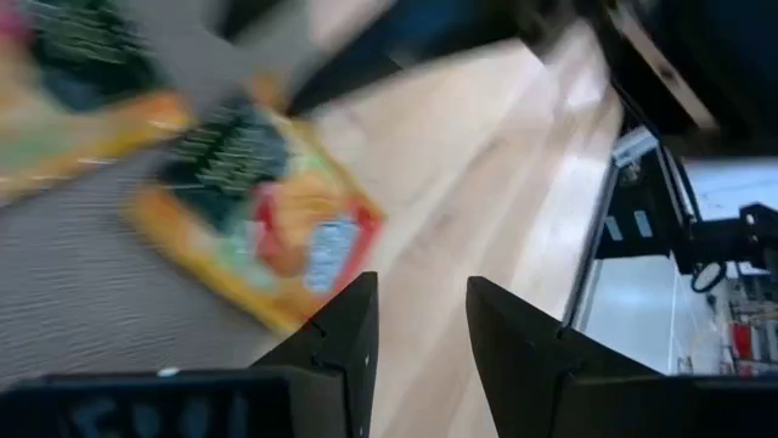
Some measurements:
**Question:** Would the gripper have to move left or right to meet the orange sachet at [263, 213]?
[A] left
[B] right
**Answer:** A

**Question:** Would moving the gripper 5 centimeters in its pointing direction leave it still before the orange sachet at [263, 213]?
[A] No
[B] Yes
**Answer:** A

